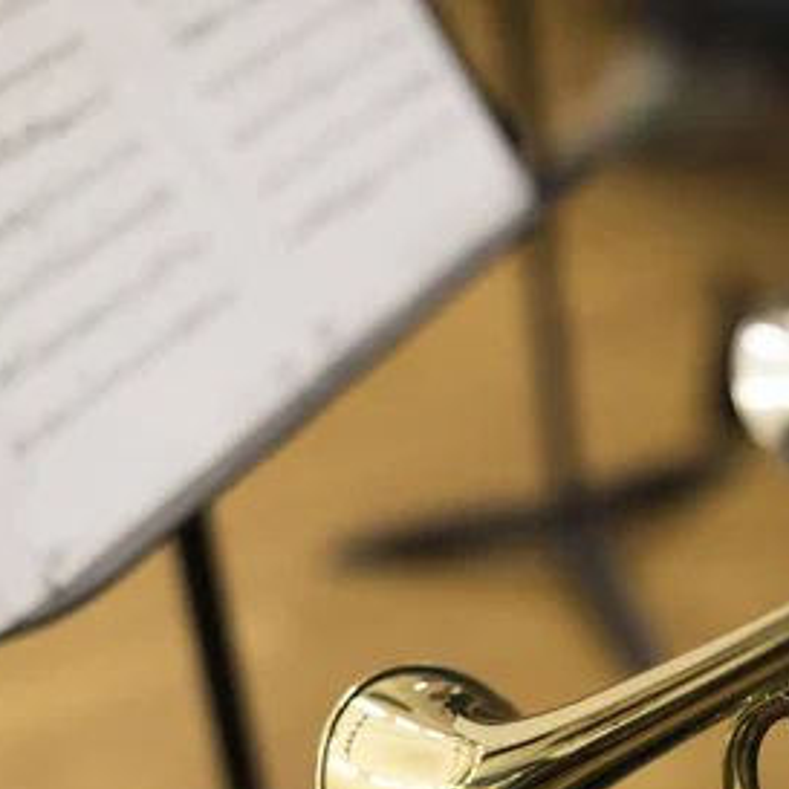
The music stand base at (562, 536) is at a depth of 6.7 feet.
